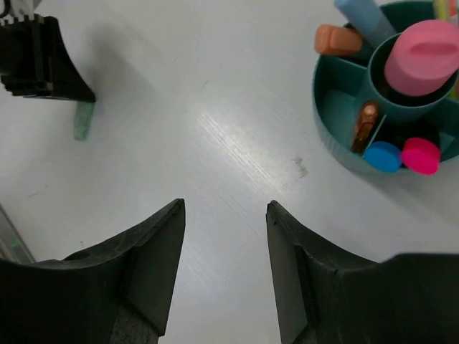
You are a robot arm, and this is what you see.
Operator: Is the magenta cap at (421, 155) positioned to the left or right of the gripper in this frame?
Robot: Hmm, right.
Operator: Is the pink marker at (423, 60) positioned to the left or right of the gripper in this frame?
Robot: Hmm, right.
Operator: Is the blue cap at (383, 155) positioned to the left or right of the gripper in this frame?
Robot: Hmm, right.
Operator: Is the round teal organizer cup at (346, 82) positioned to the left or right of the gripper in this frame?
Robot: Hmm, right.
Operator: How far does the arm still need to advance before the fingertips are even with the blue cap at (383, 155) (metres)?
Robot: I'd say 0.060 m.
